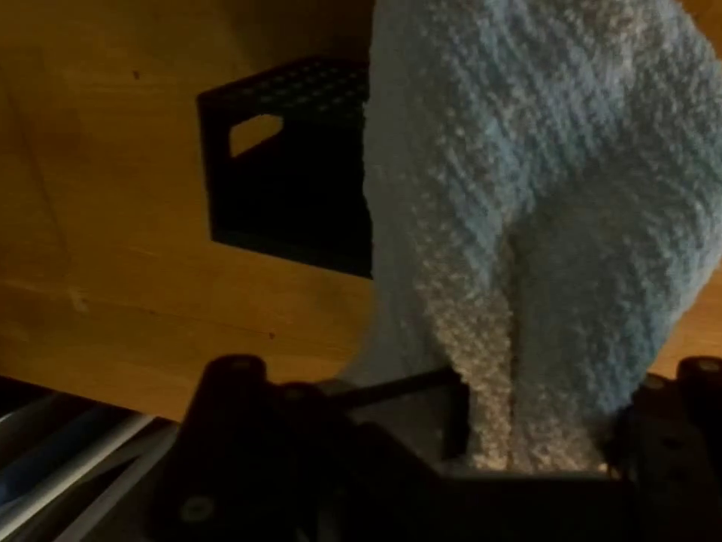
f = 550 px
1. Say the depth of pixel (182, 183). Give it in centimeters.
47.1
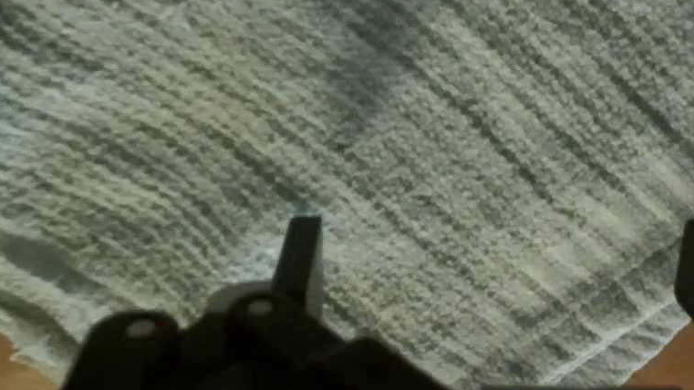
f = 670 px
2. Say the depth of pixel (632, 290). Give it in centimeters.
18.0
